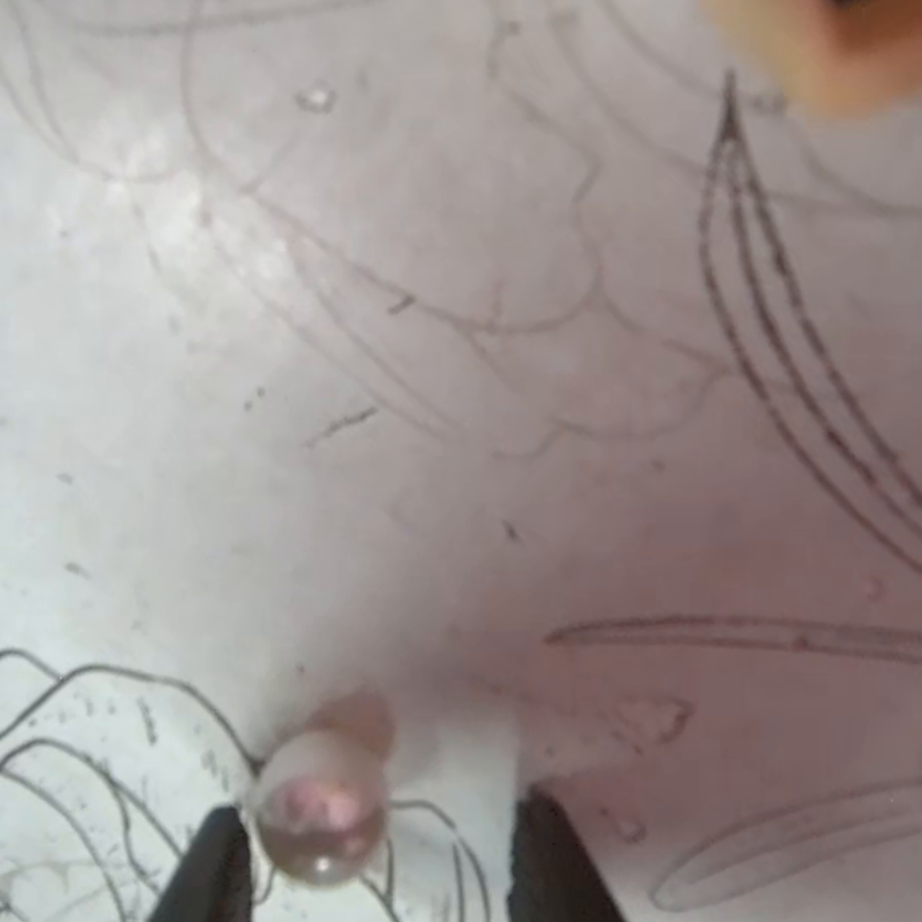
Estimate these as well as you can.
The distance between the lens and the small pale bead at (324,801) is 9.3 centimeters.
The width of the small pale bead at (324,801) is 1.5 centimeters.
